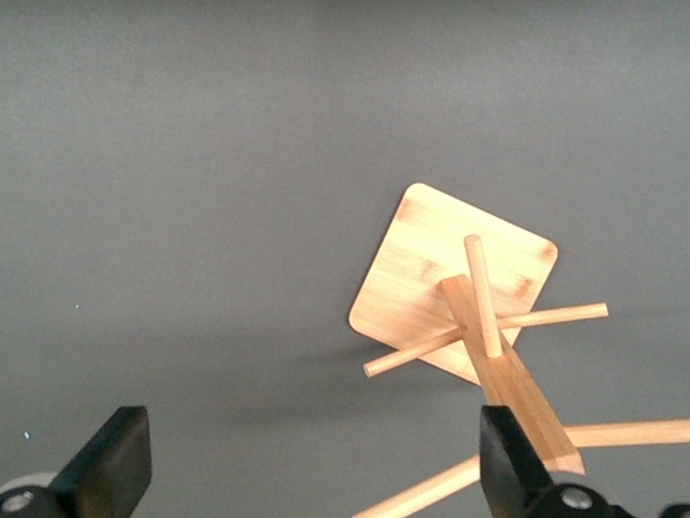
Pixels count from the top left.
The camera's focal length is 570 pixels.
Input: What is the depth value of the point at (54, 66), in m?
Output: It's about 0.555m away.
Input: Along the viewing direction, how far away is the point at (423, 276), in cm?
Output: Estimated at 56.5cm.
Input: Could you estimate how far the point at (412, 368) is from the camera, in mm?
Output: That's 592mm.
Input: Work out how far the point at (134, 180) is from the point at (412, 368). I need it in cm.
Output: Around 34.4cm.
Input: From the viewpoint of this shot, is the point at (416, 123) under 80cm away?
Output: Yes.
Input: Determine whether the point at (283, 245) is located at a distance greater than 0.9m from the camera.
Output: No.
